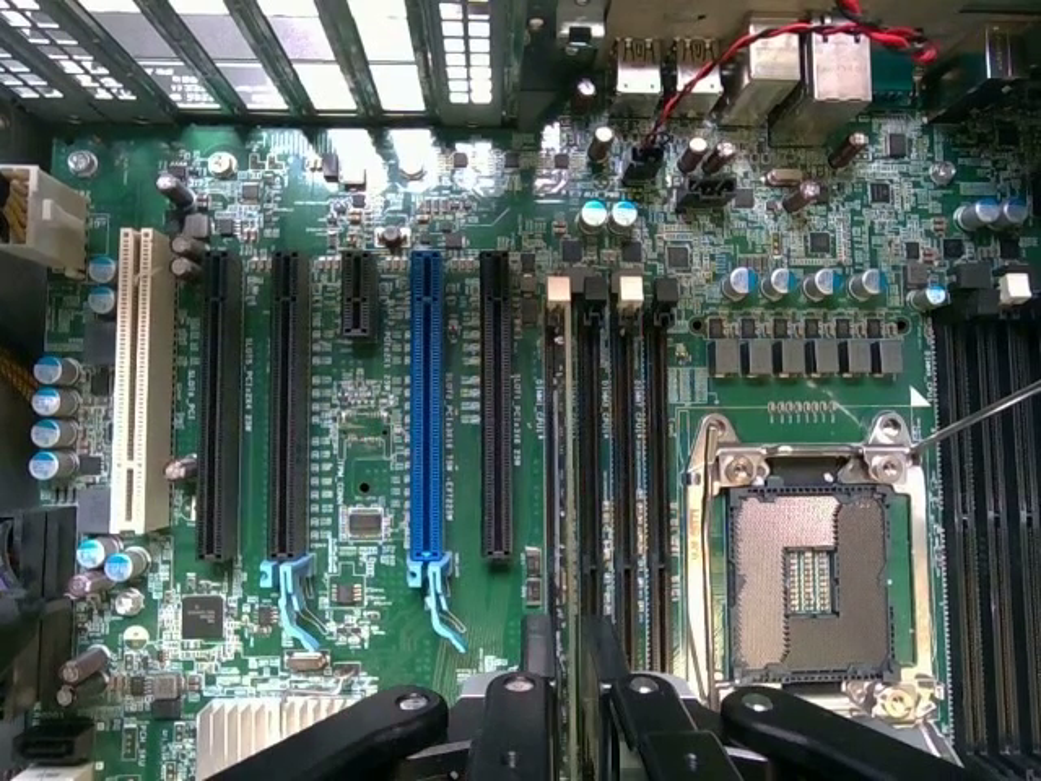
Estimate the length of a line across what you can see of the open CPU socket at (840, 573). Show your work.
Physical size: about 7.8 cm
Opposite edges: (683, 575), (929, 573)
Size in pixels = sqrt((929 - 683)^2 + (575 - 573)^2) = 246 px
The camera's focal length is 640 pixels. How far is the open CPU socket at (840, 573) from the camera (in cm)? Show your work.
Depth = focal length * physical size / size in pixels = 640 * 7.8 / 246 = 20.3 cm
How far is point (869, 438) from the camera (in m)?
0.20
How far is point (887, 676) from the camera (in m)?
0.19
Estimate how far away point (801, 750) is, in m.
0.09
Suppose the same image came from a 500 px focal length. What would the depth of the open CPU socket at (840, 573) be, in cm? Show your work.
Depth = focal length * physical size / size in pixels = 500 * 7.8 / 246 = 15.9 cm
